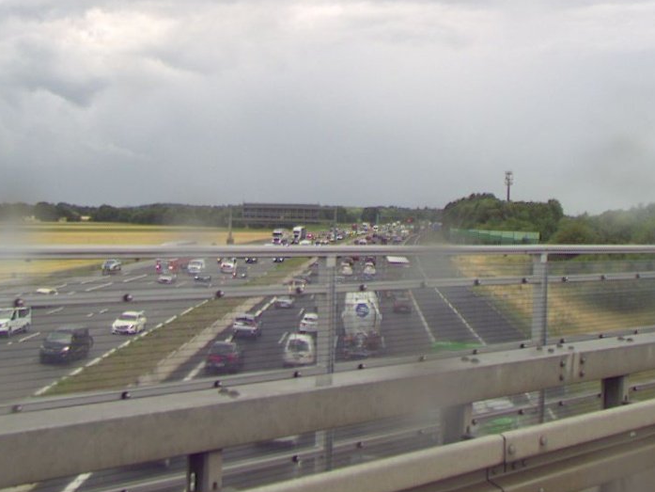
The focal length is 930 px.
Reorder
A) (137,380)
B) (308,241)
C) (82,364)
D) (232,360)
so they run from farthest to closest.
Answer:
(82,364) > (232,360) > (137,380) > (308,241)

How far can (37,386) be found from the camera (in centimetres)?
4827

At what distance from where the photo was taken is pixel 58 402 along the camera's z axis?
39.8 m

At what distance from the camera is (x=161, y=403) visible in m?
42.8

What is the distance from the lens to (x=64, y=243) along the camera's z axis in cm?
364

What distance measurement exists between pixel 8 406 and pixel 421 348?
4088 cm

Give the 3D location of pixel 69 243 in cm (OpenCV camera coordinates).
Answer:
(-104, -1, 365)

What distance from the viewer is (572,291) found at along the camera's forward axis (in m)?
6.33

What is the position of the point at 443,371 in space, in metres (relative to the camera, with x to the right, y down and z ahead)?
(4.94, 5.23, 41.50)

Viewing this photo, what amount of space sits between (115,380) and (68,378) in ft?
11.3

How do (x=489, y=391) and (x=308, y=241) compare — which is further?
(x=489, y=391)

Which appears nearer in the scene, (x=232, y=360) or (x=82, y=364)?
(x=232, y=360)

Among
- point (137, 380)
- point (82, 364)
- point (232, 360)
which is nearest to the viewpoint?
point (137, 380)

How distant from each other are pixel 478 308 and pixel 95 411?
33333 mm

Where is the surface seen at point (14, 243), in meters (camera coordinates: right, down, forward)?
(-1.22, -0.01, 3.53)

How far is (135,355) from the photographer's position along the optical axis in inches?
2112

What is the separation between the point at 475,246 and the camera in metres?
5.63

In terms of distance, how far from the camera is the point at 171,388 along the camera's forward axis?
46062 mm

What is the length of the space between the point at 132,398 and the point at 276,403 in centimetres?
834

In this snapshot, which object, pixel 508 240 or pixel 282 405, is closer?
pixel 508 240

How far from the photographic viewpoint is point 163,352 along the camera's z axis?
53.8 metres

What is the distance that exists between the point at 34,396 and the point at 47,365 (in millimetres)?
13755

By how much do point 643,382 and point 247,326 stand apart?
58.7 metres
